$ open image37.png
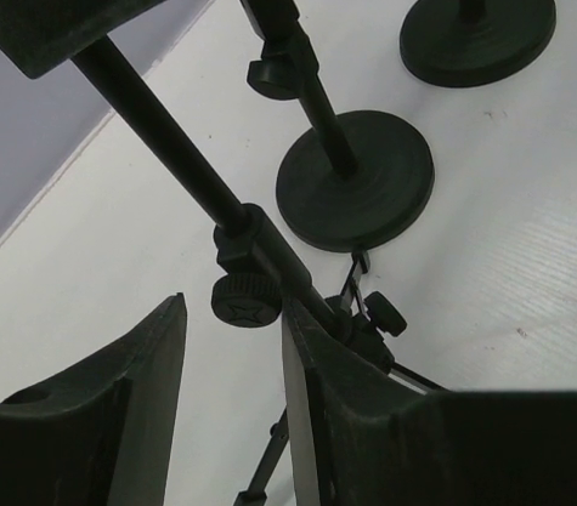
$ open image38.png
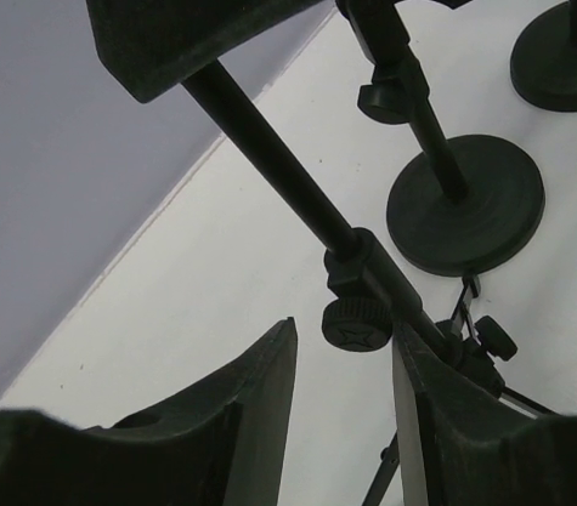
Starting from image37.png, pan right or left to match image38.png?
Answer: left
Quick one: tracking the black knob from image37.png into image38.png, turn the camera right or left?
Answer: right
